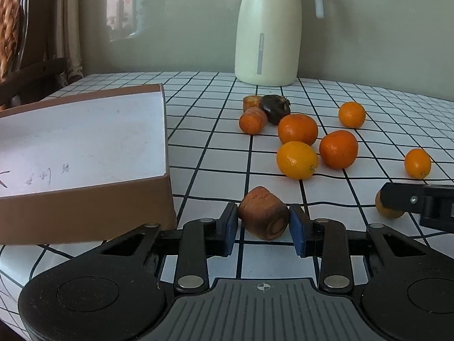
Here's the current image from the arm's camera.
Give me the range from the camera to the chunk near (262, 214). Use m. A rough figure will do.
0.13
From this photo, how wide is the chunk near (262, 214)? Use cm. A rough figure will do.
3
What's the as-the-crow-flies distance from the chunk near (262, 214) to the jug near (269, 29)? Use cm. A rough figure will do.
38
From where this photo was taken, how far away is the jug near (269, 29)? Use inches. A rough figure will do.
17
